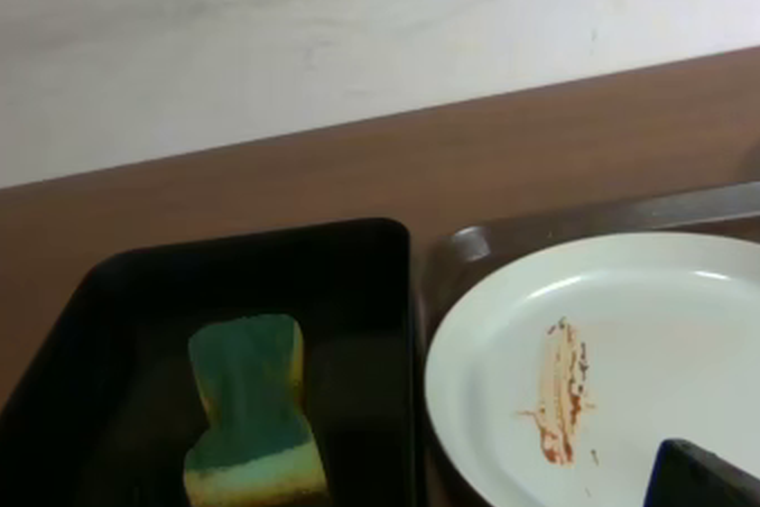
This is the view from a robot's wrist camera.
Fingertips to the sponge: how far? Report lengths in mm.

210 mm

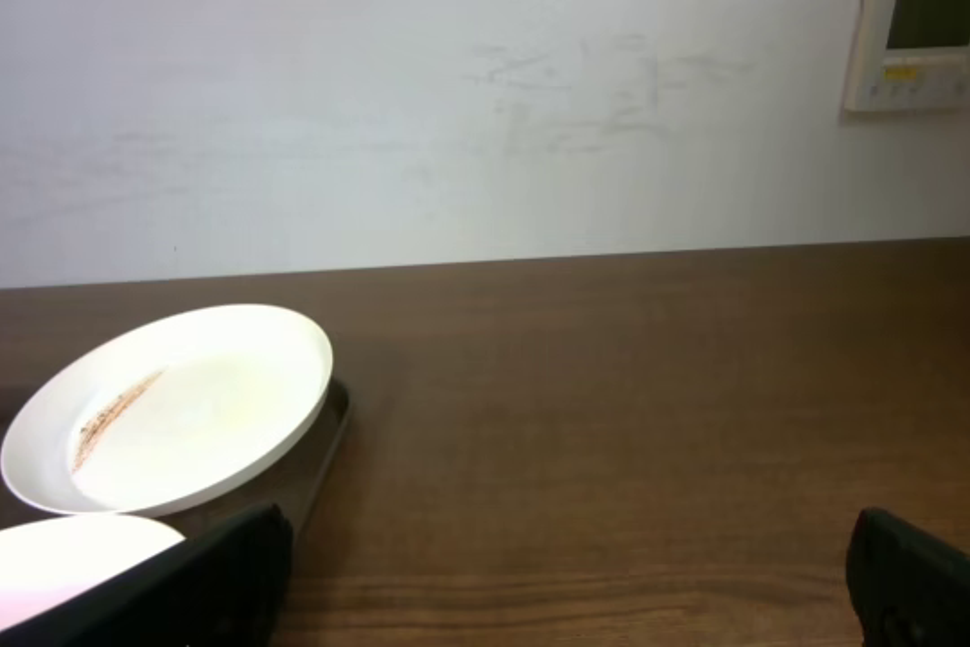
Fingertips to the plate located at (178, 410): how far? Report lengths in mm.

405 mm

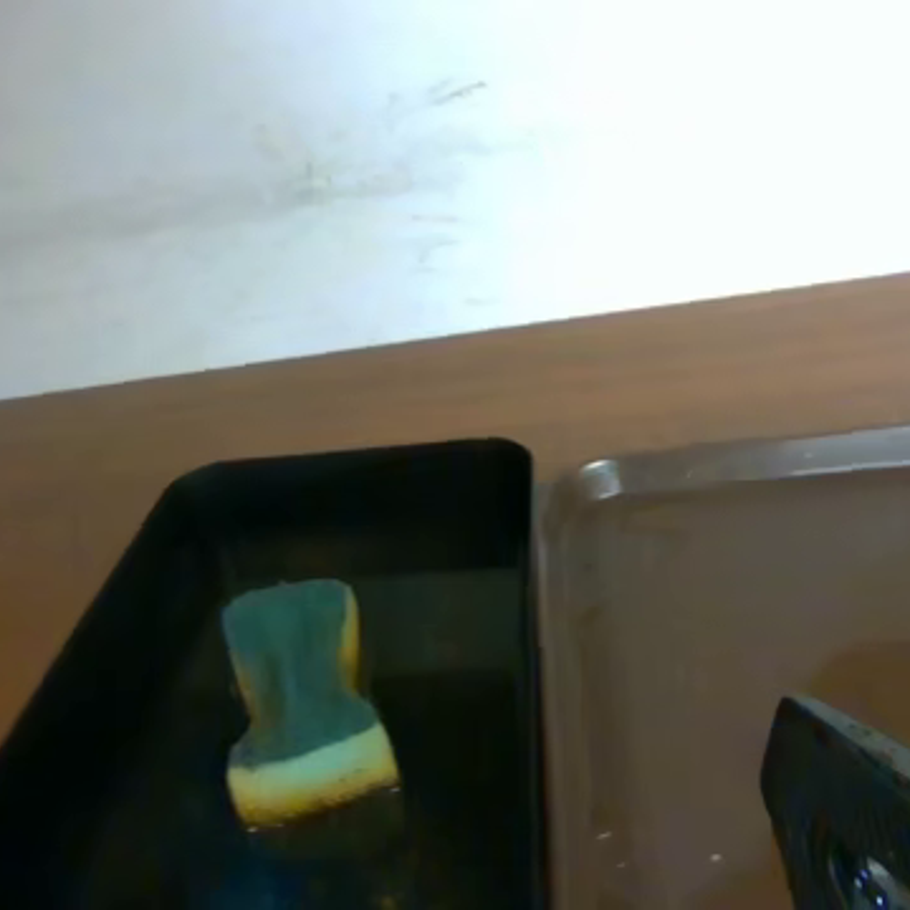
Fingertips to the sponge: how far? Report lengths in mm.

209 mm

